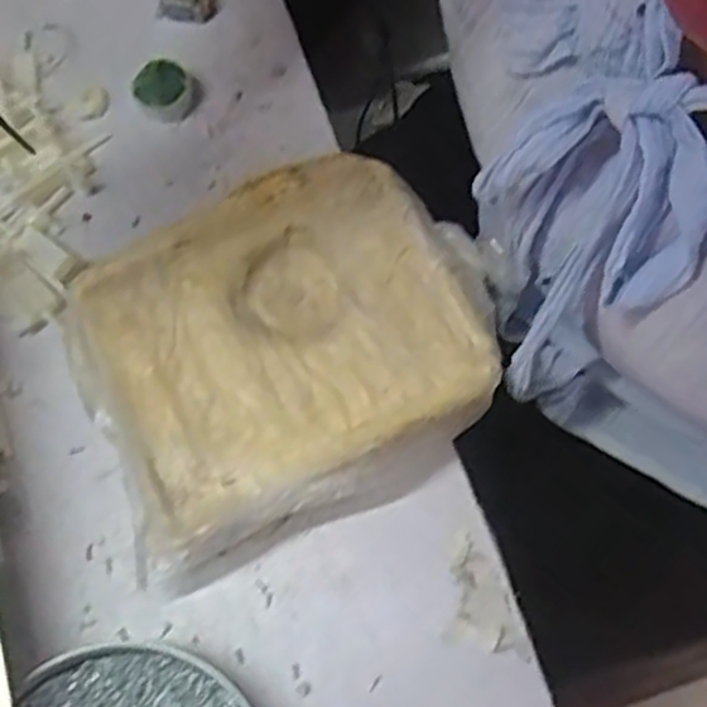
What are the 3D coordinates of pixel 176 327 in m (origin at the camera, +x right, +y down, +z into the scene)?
(-0.088, -0.013, 0.425)

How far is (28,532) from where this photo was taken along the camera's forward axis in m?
0.417

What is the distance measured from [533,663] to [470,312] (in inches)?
6.55

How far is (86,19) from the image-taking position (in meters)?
0.527

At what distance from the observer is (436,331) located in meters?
0.417

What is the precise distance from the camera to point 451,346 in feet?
1.358

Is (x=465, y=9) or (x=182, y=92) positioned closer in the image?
(x=465, y=9)

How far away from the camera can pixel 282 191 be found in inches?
17.11

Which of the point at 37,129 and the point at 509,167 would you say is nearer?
the point at 509,167

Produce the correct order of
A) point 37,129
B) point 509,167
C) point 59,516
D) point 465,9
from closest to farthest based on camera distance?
point 509,167 → point 465,9 → point 59,516 → point 37,129

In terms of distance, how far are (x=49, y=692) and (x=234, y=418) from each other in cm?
14.5

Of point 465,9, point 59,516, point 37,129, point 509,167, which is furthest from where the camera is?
point 37,129

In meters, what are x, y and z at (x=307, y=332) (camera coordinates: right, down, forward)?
(-0.023, -0.011, 0.431)

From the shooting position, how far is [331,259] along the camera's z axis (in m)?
0.437

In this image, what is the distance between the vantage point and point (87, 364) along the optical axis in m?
0.417

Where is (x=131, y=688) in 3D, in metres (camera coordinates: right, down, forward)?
(-0.099, 0.150, 0.383)

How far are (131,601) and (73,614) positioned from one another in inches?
1.10

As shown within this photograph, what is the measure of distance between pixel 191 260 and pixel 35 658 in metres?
0.202

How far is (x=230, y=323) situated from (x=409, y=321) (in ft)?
0.294

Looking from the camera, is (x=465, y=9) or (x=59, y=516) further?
(x=59, y=516)

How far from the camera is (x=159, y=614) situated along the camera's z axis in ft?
1.325

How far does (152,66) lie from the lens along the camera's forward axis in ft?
1.621

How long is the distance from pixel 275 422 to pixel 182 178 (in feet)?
0.544
